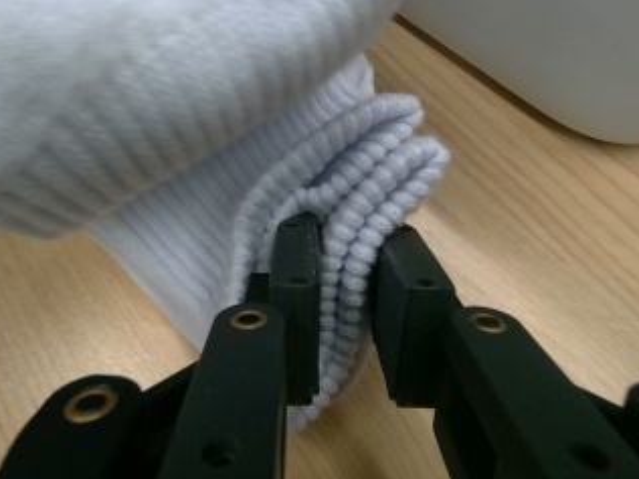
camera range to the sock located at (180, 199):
10.9 centimeters
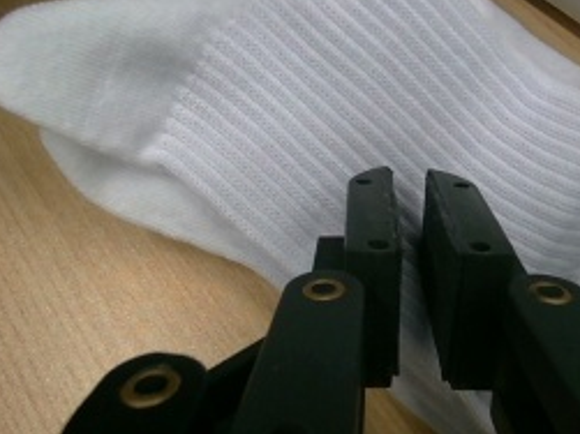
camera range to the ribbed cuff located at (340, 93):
11.6 centimeters
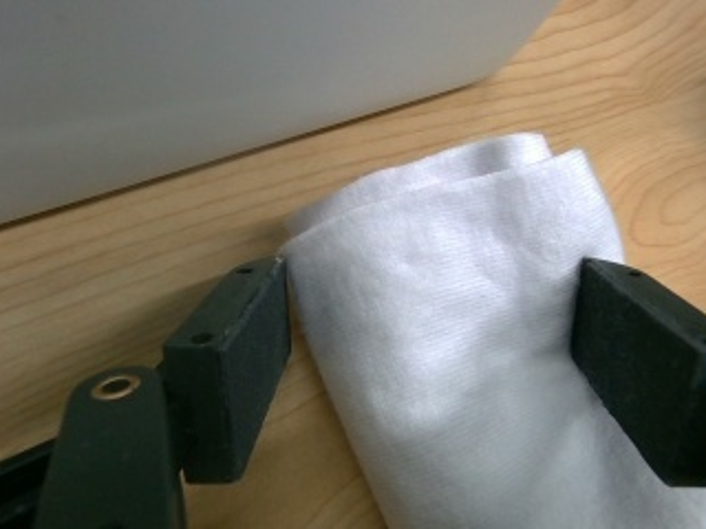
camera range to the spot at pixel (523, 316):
11.3 centimeters
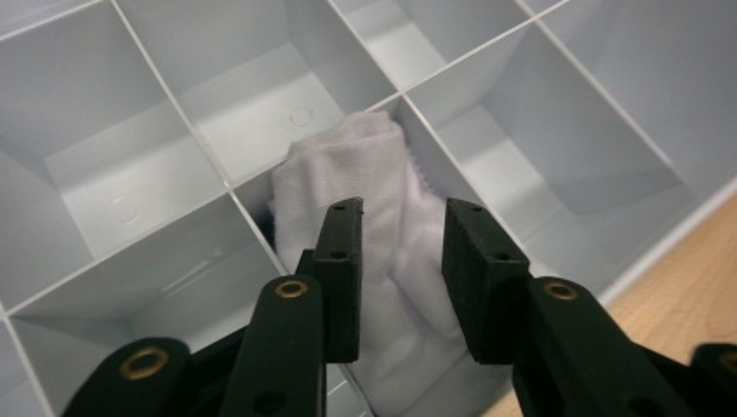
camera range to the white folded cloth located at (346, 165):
16.2 centimeters
